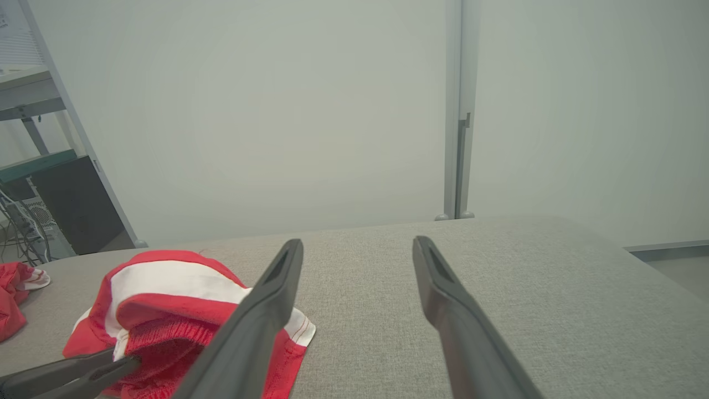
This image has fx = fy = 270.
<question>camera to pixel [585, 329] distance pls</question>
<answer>0.227 metres</answer>
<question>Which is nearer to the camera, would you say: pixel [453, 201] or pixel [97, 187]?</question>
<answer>pixel [453, 201]</answer>
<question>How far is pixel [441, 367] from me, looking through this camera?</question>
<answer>0.212 metres</answer>
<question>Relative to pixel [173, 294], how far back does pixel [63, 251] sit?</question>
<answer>0.993 metres</answer>
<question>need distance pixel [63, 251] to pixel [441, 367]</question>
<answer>1.678 metres</answer>
